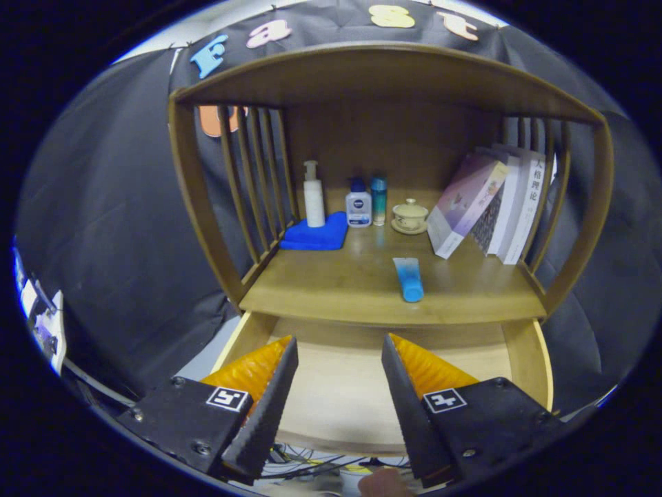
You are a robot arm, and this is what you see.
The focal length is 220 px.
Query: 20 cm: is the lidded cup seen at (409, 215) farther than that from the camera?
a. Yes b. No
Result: a. Yes
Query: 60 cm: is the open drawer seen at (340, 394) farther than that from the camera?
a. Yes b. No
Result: b. No
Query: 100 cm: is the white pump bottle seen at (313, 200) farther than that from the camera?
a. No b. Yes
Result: a. No
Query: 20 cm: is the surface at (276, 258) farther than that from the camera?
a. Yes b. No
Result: a. Yes
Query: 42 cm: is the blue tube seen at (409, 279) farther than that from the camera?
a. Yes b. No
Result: b. No
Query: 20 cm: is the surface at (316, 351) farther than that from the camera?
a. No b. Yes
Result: b. Yes
